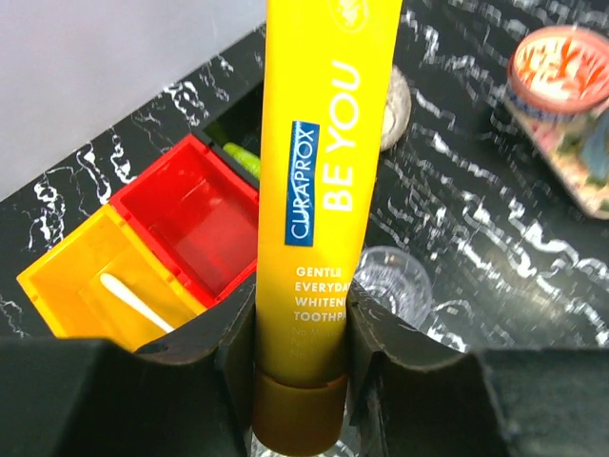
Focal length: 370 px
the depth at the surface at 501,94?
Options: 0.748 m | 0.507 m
0.507 m

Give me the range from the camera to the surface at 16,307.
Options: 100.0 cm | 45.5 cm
45.5 cm

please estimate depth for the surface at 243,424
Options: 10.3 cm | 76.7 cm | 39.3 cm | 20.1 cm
10.3 cm

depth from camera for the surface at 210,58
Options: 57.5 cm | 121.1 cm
57.5 cm

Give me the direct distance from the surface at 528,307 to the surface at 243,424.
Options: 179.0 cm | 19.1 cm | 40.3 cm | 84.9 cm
40.3 cm

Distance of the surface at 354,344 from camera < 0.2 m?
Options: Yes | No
Yes

